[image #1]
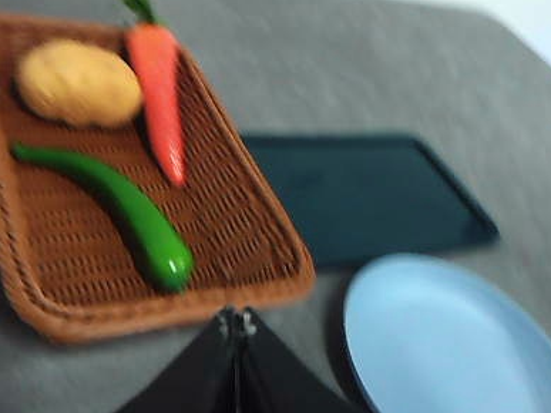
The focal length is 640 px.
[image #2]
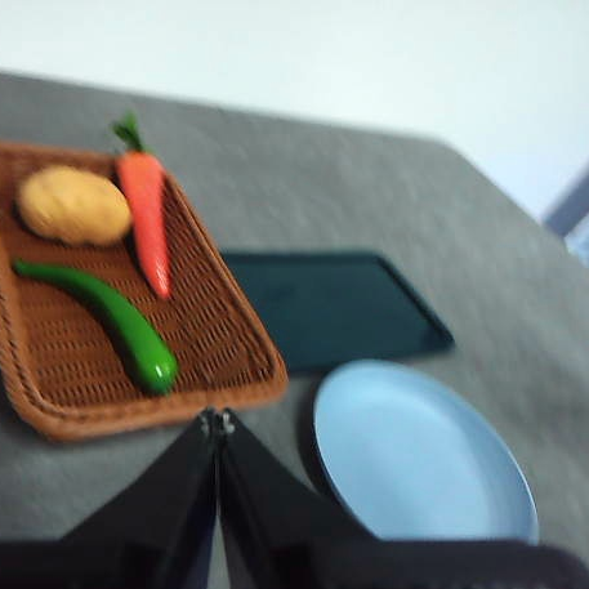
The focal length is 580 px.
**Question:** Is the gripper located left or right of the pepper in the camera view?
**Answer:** right

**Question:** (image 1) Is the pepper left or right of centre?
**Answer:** left

